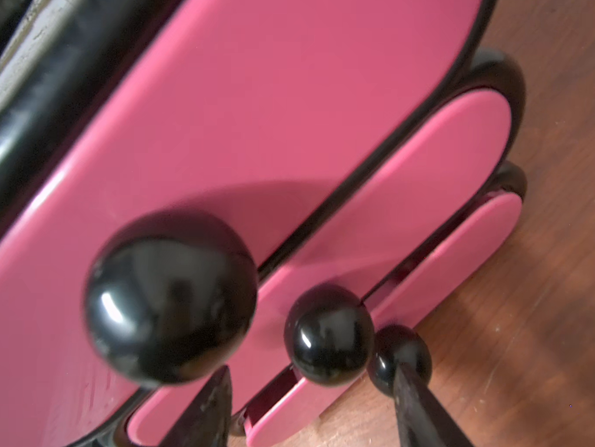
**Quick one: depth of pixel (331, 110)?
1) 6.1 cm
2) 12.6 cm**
1

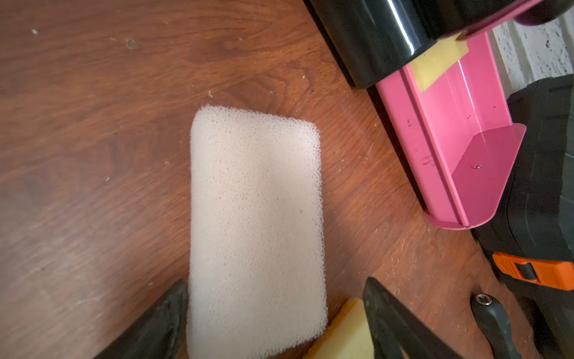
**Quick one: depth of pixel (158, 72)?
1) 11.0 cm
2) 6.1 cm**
1

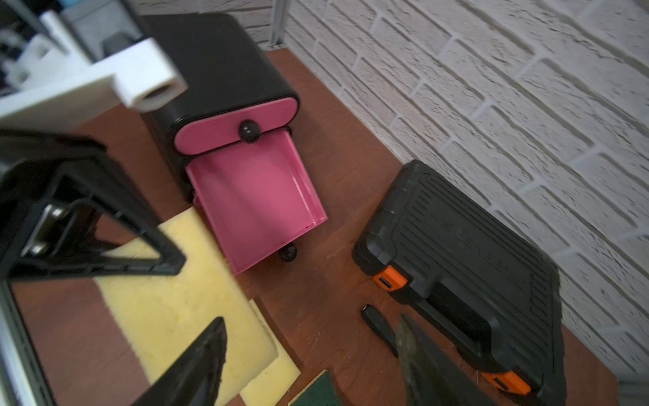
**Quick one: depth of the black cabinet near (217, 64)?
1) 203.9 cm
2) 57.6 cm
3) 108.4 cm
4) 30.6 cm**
4

